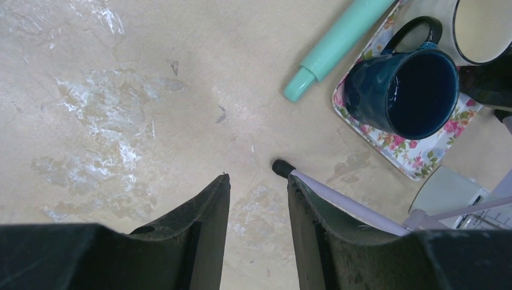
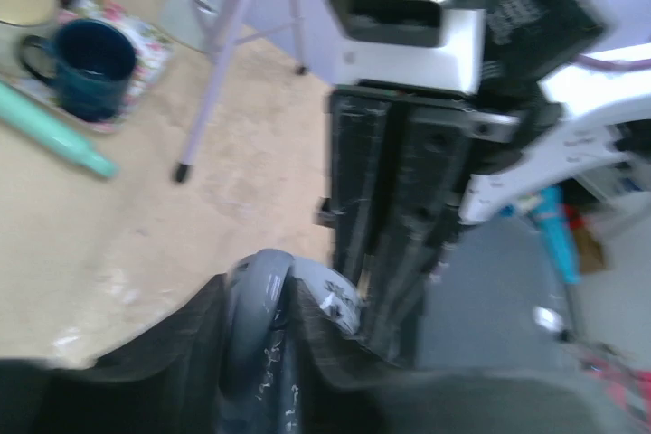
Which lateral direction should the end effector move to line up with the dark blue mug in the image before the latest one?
Right.
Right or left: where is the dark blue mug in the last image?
Left.
